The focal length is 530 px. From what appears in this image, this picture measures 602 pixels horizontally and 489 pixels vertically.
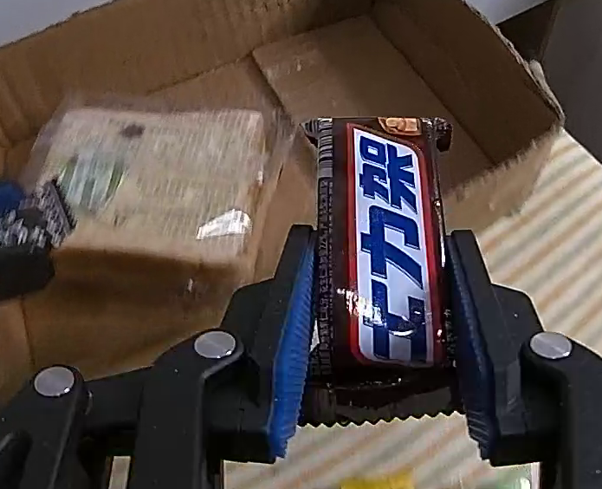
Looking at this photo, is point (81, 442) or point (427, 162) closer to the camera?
point (81, 442)

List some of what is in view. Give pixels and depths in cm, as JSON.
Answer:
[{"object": "cracker pack", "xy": [164, 168], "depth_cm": 22.1}]

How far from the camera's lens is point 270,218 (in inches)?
9.62

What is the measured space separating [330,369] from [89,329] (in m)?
0.16

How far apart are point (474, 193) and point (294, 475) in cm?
12.8

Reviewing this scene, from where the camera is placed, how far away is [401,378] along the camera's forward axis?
102 millimetres

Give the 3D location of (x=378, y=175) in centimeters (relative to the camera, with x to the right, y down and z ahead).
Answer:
(1.7, -1.5, 11.7)

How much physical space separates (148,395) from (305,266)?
4.3cm

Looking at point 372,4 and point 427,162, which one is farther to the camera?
point 372,4

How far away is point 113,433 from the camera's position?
74 millimetres

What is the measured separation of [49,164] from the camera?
0.22 meters

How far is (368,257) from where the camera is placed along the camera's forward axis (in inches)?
4.23

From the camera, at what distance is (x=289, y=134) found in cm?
26.1

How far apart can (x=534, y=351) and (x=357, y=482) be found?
132 mm

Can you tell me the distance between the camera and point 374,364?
0.10m

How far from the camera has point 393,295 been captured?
104 mm

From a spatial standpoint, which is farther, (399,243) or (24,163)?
(24,163)

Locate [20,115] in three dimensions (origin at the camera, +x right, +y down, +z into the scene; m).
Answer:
(-0.157, -0.061, 0.261)
